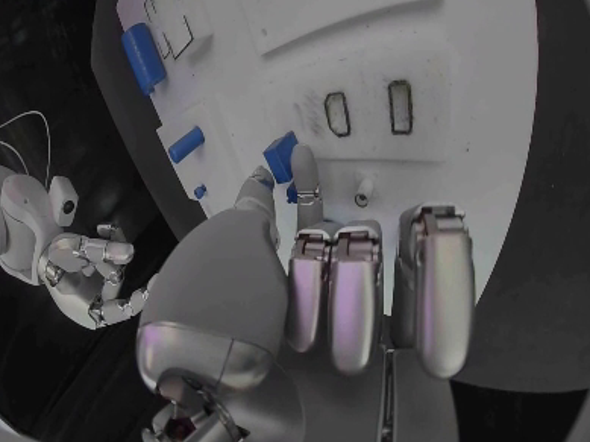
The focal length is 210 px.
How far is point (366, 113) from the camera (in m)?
0.10
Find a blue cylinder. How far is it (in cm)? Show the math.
Position in the image: (196, 137)
Edges: (171, 157), (202, 132)
Apparent size = √((202 - 171)² + (157 - 132)²) = 40 px
Actual size ≈ 3.7 cm
Distance from the camera = focal length · actual size / apparent size = 210 · 3.7 / 40 = 19.4 cm
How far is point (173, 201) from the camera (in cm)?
43.8
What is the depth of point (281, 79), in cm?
12.5
